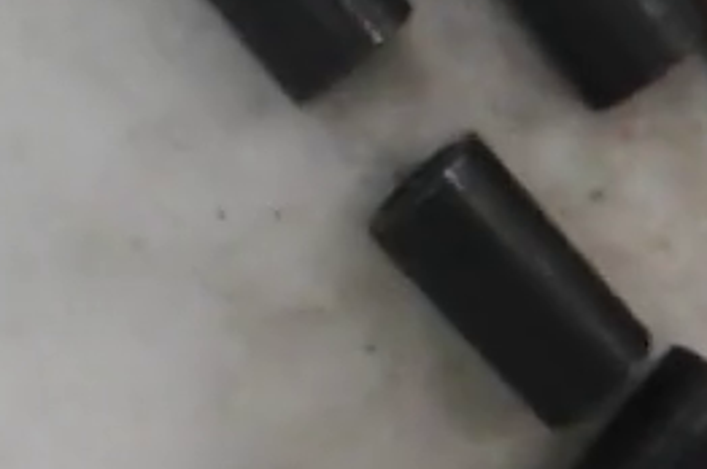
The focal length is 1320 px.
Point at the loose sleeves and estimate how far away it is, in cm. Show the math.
Location: (511, 281)
Edges: (458, 330), (565, 238)
Size in pixels = √((565 - 458)² + (330 - 238)²) = 141 px
True size ≈ 1.6 cm
Distance = focal length × true size / size in pixels = 1320 × 1.6 / 141 = 15.0 cm
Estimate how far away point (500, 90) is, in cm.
16.3
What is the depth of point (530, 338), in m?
0.15
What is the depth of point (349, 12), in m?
0.14
